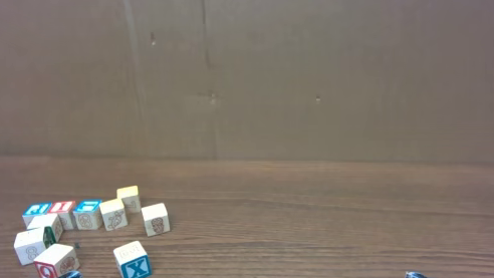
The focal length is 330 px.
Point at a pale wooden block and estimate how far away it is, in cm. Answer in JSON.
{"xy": [156, 214], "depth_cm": 42.9}
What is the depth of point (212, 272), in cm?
36.6
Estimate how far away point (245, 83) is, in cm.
59.0
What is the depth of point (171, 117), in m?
0.64
